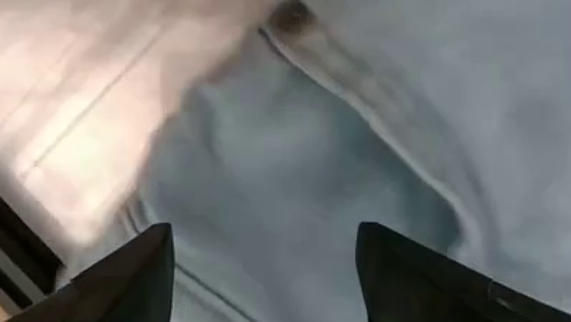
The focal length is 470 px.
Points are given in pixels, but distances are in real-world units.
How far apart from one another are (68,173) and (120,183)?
21 mm

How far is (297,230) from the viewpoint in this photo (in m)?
0.170

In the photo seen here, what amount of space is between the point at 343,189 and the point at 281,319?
0.191ft

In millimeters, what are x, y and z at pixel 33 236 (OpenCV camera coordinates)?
(-100, 30, 173)

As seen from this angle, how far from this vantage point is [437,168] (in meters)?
0.159

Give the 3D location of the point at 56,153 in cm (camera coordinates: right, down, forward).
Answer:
(-8.7, -0.3, 16.6)

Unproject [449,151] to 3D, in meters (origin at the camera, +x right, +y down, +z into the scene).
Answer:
(0.052, -0.003, 0.159)

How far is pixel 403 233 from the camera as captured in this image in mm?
167

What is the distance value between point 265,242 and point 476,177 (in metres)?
0.074

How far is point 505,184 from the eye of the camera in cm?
16.2

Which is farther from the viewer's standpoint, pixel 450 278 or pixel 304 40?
pixel 304 40

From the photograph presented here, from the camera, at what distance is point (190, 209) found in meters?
0.168

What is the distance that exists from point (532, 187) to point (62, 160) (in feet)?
0.538

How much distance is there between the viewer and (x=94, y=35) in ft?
0.504

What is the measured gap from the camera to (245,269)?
0.573 feet

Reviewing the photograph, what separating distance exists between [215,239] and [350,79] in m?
0.074

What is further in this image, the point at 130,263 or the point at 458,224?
the point at 458,224

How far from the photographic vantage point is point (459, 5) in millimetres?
148

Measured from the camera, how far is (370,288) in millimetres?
100

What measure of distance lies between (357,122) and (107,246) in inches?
4.17

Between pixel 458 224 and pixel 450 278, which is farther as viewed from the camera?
pixel 458 224
